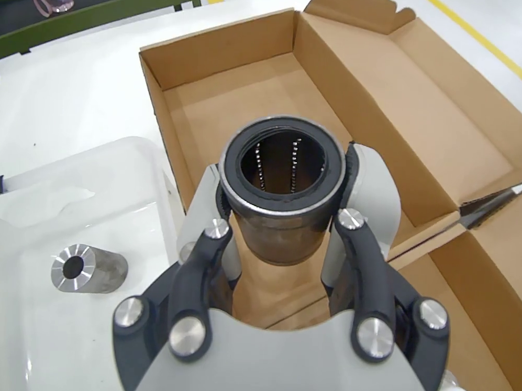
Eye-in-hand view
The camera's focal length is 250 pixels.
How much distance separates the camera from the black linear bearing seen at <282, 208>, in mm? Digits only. 96
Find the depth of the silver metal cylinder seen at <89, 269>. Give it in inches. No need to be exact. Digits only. 8
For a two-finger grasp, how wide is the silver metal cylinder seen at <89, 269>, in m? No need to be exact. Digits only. 0.04
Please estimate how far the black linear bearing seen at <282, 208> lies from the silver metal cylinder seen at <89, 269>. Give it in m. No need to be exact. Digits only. 0.20
